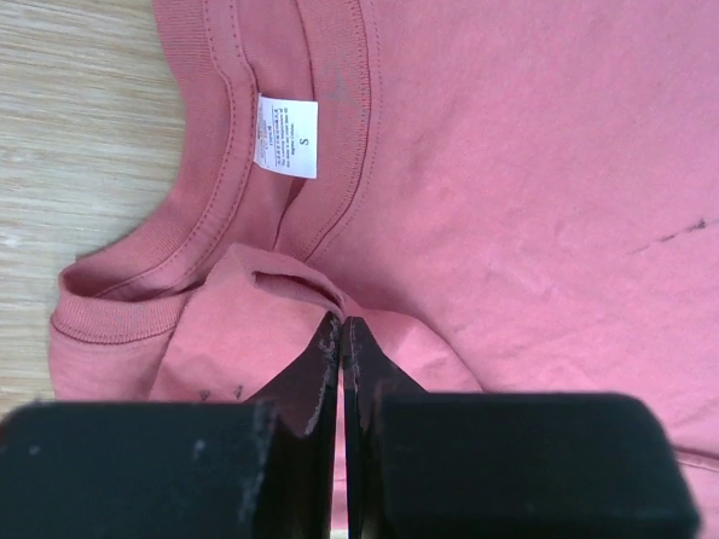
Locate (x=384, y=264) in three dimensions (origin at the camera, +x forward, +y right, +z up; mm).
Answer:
(205, 11, 2)

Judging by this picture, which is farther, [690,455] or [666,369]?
[666,369]

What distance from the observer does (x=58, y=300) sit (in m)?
0.18

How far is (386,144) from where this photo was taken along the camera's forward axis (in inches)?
7.37

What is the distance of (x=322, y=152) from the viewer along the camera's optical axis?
0.602ft

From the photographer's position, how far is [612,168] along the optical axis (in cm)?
20.7

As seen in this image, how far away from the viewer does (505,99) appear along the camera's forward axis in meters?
0.19

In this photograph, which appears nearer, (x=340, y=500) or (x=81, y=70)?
(x=81, y=70)

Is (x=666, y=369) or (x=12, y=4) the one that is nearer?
(x=12, y=4)

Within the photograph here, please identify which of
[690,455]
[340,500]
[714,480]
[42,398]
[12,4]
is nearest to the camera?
[690,455]

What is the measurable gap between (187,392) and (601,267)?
201 millimetres

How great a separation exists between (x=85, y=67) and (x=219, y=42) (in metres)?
0.05

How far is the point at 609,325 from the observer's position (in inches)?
9.50

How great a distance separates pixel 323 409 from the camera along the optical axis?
7.9 centimetres

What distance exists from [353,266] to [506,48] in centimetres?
10.4

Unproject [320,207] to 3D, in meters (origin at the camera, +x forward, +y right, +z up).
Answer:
(0.190, -0.015, 0.025)

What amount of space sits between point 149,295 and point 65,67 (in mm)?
88

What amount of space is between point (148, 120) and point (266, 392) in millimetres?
128

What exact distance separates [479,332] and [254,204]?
122mm

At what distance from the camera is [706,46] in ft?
0.63

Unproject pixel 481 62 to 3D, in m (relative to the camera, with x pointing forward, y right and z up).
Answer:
(0.180, 0.047, 0.079)

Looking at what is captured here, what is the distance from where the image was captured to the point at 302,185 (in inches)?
7.42

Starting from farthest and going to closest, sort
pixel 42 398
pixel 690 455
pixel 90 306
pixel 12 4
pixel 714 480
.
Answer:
pixel 714 480 > pixel 42 398 > pixel 90 306 > pixel 12 4 > pixel 690 455
